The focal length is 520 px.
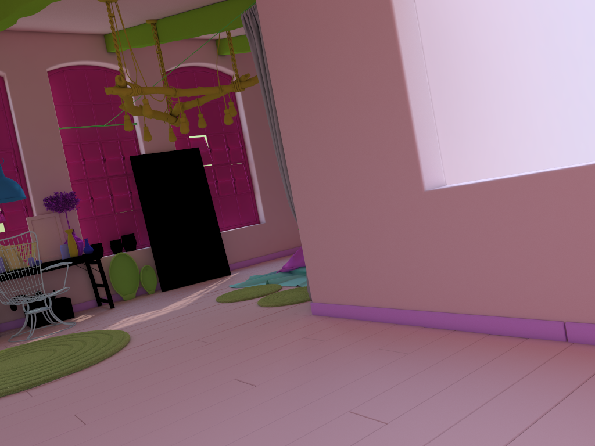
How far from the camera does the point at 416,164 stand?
11.1 feet

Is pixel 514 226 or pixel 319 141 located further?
pixel 319 141

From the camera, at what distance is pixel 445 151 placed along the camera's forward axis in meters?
3.65

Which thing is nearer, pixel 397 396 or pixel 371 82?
pixel 397 396

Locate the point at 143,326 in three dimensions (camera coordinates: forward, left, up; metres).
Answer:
(5.46, 1.63, -1.04)

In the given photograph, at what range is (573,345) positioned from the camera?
2.71m

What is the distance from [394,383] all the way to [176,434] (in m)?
1.12

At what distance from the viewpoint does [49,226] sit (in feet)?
24.2

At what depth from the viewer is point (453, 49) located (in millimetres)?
3785

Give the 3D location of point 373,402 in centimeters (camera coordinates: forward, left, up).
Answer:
(248, -37, -83)

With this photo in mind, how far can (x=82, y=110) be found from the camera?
8040mm

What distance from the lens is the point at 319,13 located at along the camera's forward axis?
3816mm

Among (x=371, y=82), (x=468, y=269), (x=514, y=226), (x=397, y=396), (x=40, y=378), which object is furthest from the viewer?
(x=40, y=378)

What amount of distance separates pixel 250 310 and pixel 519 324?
290 centimetres

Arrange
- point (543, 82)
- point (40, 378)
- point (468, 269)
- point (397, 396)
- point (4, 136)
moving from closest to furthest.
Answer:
point (397, 396) < point (468, 269) < point (40, 378) < point (543, 82) < point (4, 136)

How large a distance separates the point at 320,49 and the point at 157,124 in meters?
5.29

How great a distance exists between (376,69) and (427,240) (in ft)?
3.94

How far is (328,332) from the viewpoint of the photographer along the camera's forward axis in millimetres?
3869

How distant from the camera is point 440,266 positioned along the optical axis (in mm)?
3368

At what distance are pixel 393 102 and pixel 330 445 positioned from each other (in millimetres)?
2224

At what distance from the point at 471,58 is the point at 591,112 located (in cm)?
197

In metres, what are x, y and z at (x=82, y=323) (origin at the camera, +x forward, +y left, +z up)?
(6.41, 2.68, -1.18)

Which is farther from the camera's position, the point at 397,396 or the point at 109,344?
the point at 109,344
